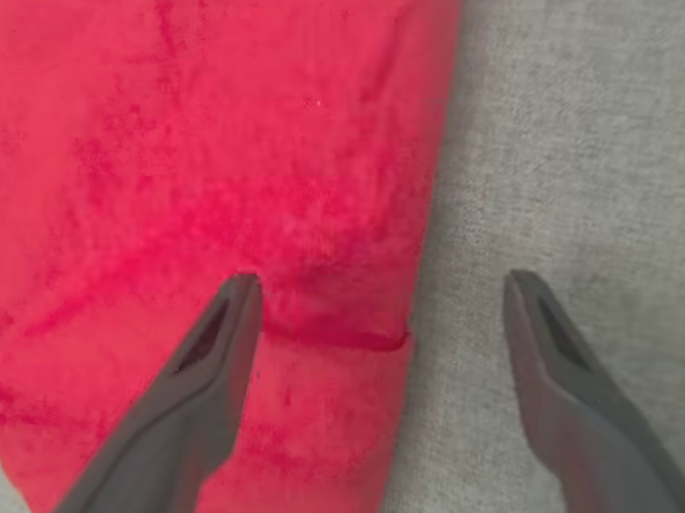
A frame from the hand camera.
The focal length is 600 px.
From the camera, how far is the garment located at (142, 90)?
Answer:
Somewhere near 0.13 m.
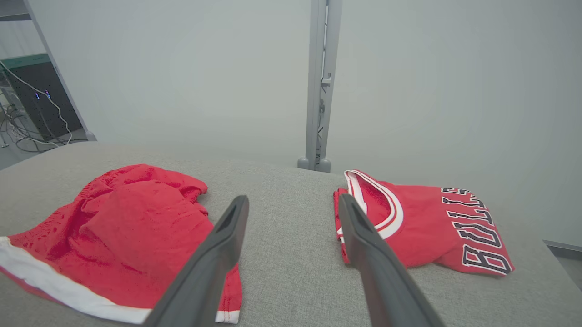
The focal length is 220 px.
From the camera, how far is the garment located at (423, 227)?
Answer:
Somewhere near 0.28 m.
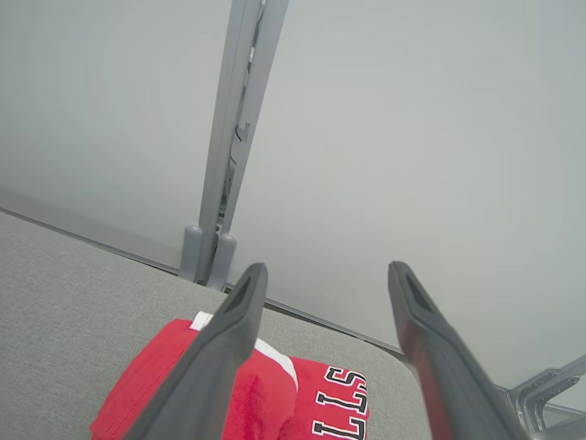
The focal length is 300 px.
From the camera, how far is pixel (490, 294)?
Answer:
Somewhere near 0.55 m.
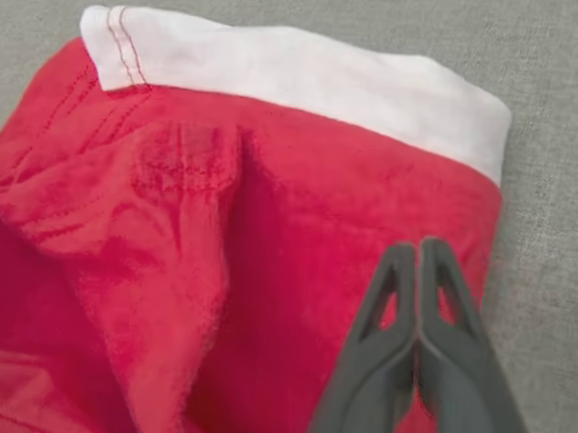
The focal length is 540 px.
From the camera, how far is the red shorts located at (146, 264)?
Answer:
Somewhere near 0.15 m.
